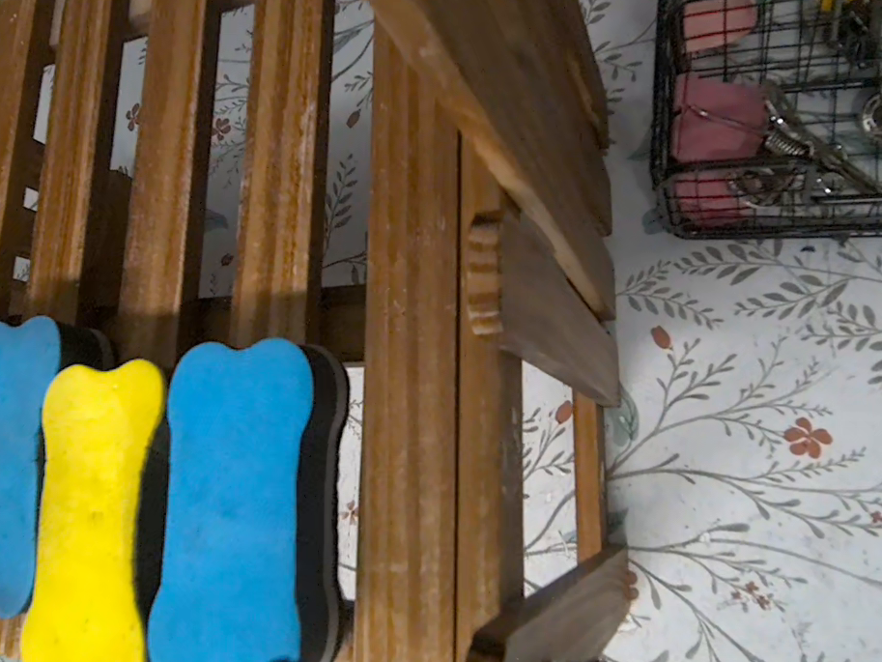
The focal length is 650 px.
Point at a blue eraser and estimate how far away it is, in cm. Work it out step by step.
Pixel: (248, 603)
Opposite edges: (167, 515), (335, 520)
Span in pixels = sqrt((335 - 167)^2 + (520 - 515)^2) = 168 px
True span ≈ 3.9 cm
Distance = focal length * true span / span in pixels = 650 * 3.9 / 168 = 15.1 cm
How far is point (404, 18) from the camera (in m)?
0.100
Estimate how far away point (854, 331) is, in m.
0.255
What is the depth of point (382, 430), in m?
0.155
